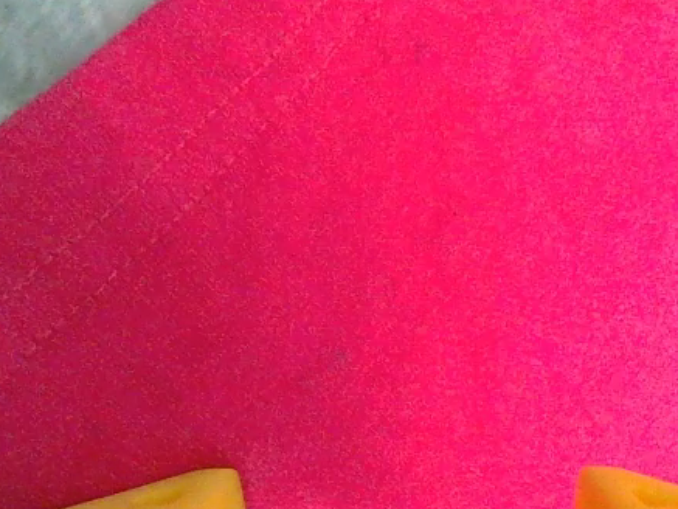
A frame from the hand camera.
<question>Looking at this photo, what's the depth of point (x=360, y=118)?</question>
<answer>It's roughly 10.5 centimetres from the lens.</answer>
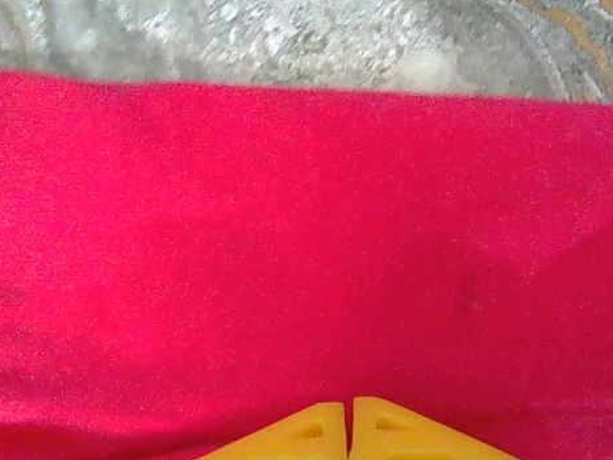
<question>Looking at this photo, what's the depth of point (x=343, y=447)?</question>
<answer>It's roughly 7.3 centimetres from the lens.</answer>
